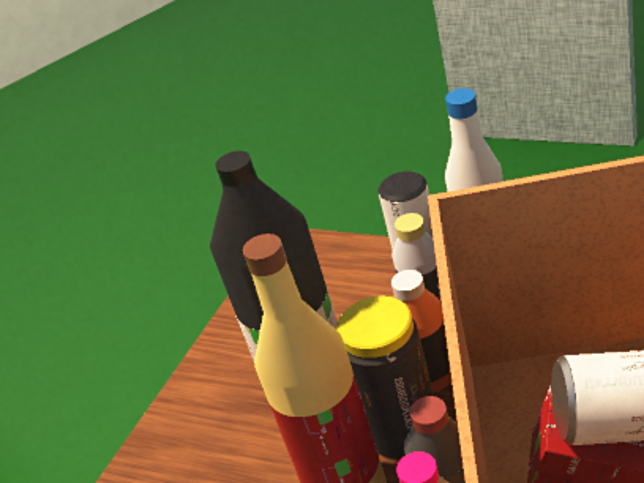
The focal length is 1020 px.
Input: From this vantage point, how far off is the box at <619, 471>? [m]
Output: 0.751 metres
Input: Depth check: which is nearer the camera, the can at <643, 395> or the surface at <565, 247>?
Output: The can at <643, 395>
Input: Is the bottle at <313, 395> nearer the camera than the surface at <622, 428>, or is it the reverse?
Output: The surface at <622, 428>
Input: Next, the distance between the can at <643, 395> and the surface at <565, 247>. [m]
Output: 0.254 metres
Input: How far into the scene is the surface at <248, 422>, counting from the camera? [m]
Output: 1.059 metres
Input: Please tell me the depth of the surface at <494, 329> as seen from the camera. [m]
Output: 1.007 metres
